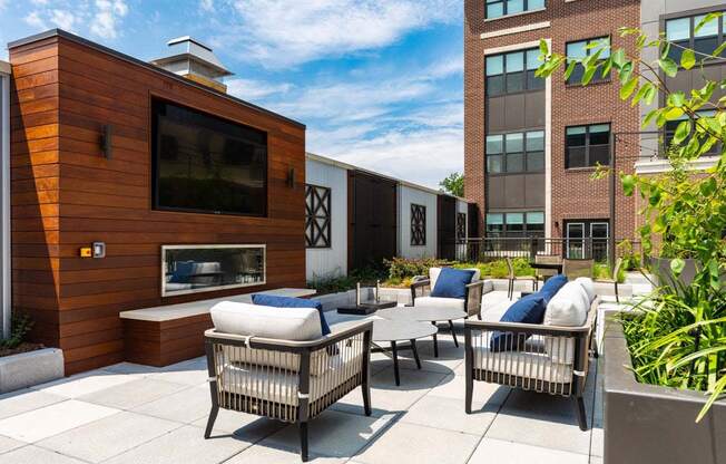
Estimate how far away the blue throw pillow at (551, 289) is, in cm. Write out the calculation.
Opposite edges: (565, 276), (543, 299)
Actual size ≈ 32.2 cm
Size in pixels = √((565 - 543)² + (299 - 276)²) = 32 px
Focal length ≈ 460 px
Depth = focal length × actual size / size in pixels = 460 × 32.2 / 32 = 462.9 cm
